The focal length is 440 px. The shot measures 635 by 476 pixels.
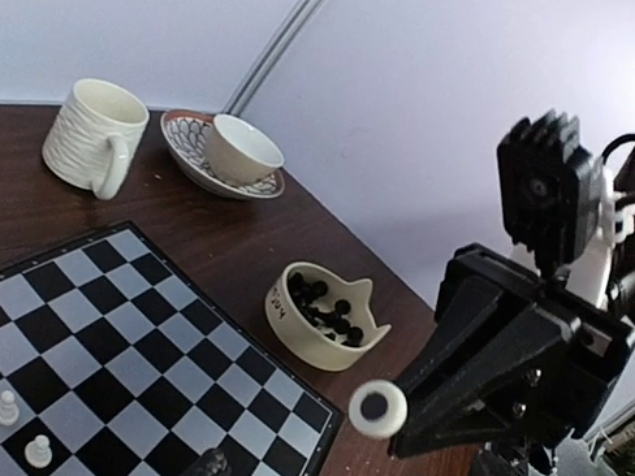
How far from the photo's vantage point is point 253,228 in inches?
22.84

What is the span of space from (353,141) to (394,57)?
0.178 meters

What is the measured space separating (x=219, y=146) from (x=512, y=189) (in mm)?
466

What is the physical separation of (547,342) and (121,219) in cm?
40.4

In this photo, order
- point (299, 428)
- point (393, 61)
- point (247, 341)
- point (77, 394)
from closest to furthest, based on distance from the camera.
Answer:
1. point (77, 394)
2. point (299, 428)
3. point (247, 341)
4. point (393, 61)

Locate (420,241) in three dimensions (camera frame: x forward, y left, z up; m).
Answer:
(0.785, -0.189, -0.006)

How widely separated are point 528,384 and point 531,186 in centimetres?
8.5

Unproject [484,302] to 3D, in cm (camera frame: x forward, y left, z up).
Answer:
(17.6, -7.1, -2.7)

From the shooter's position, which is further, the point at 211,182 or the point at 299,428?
the point at 211,182

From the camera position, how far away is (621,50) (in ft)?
1.886

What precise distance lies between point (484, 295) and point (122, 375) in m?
0.240

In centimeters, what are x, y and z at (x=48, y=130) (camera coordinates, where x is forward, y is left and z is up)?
(44.6, 32.1, 12.8)

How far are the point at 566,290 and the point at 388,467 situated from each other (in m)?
0.286

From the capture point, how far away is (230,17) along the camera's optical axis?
0.686 meters

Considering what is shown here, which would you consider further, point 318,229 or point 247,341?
point 318,229

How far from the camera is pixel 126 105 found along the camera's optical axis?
0.448 m

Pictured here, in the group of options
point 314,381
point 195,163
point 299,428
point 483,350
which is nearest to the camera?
point 483,350

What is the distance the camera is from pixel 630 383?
0.662 metres

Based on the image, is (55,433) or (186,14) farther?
(186,14)

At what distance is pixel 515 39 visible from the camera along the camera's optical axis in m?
0.658

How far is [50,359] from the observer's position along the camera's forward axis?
0.804 ft

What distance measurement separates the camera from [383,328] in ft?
1.586

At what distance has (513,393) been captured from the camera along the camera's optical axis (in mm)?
169
